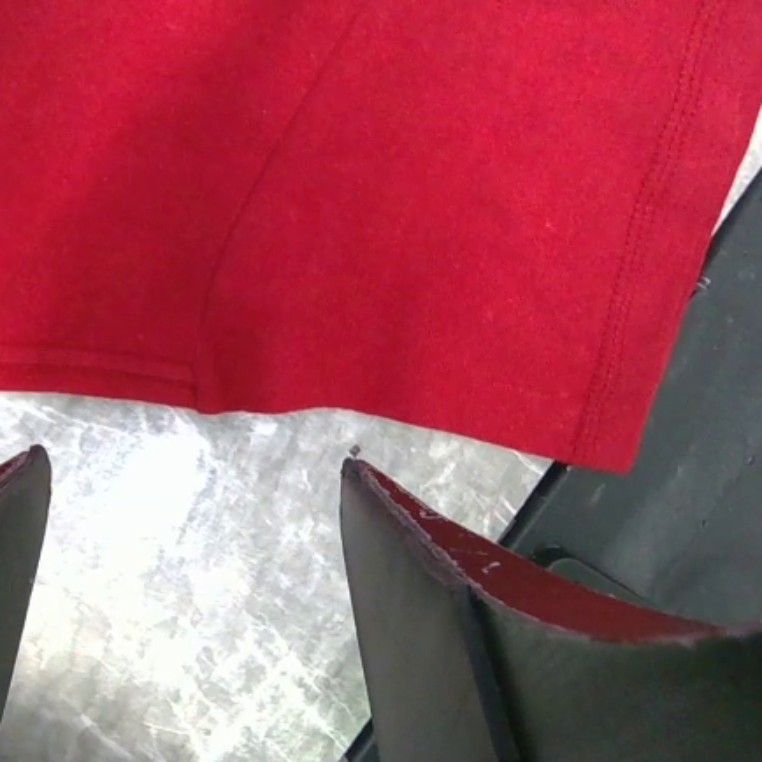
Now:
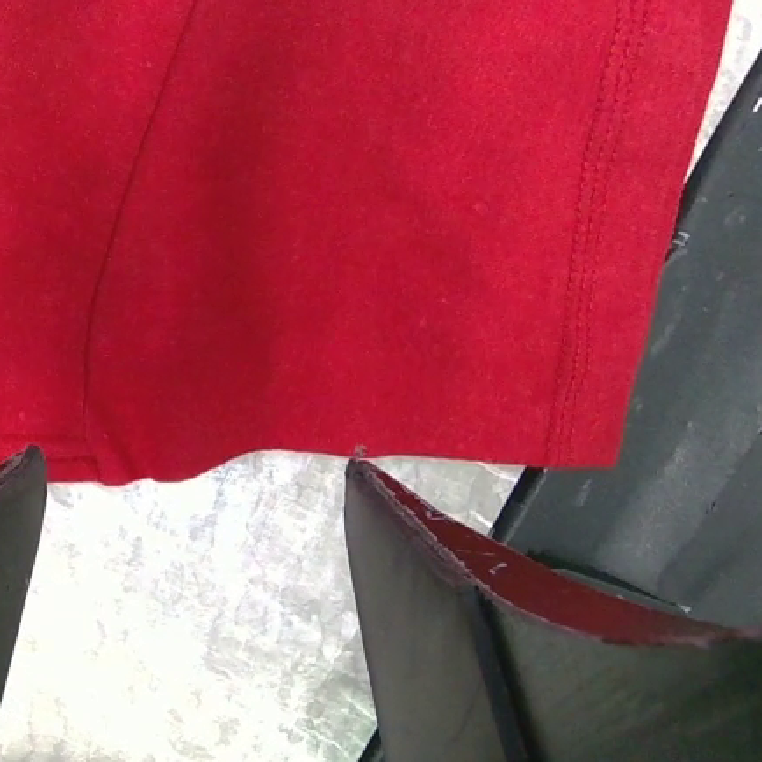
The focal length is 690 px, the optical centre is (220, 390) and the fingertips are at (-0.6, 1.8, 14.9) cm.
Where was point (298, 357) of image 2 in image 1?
[383, 329]
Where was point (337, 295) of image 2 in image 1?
[424, 281]
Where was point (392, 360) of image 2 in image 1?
[459, 346]
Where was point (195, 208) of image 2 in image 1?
[323, 181]
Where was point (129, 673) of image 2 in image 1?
[175, 603]
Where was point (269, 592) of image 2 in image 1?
[315, 544]
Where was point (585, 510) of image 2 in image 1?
[597, 510]
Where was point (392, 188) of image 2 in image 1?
[483, 197]
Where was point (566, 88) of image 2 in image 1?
[630, 140]
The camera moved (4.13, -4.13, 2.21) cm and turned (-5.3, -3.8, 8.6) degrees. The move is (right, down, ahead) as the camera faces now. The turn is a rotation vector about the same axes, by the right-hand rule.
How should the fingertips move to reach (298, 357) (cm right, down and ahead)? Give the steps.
Same point in image 1: (383, 329)
Lens distortion: small
Corrected for the turn = (383, 329) rotated by (5.3, 3.8, -8.6) degrees = (418, 234)
Parallax in y = 234 - 357 = -123 px
Pixels from centre = 234 - 390 = -156 px
Depth = (focal length * move down - pixels from centre * move ahead) / parallax = (690 * (-4.13) - (-156) * 2.21) / (-123) = (-2849.7 - (-344.76)) / (-123) = -2504.94 / (-123) = 20.4 cm
Right of the camera = (x - centre x) * depth / focal length = (298 - 220) * 20.4 / 690 = 2.3 cm
Down from the camera = (y - centre y) * depth / focal length = (357 - 390) * 20.4 / 690 = -1.0 cm
From the fingertips = (right, down, depth) - fingertips = (2.3, -1.0, 20.4) - (-0.6, 1.8, 14.9) = (2.9, -2.8, 5.5) cm
Would the fingertips close on that exact spot? no
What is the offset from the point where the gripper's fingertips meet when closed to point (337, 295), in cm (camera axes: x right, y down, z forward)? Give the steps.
Same point in image 1: (424, 281)
Lens distortion: small
Corrected for the turn = (424, 281) rotated by (5.3, 3.8, -8.6) degrees = (455, 177)
Parallax in x = 455 - 337 = 118 px
Pixels from centre = 455 - 220 = 235 px
Depth = (focal length * move right - pixels from centre * move ahead) / parallax = (690 * 4.13 - 235 * 2.21) / 118 = (2849.7 - 519.35) / 118 = 2330.35 / 118 = 19.7 cm
Right of the camera = (x - centre x) * depth / focal length = (337 - 220) * 19.7 / 690 = 3.3 cm
Down from the camera = (y - centre y) * depth / focal length = (295 - 390) * 19.7 / 690 = -2.7 cm
From the fingertips = (right, down, depth) - fingertips = (3.3, -2.7, 19.7) - (-0.6, 1.8, 14.9) = (3.9, -4.5, 4.8) cm
Would the fingertips close on that exact spot? no
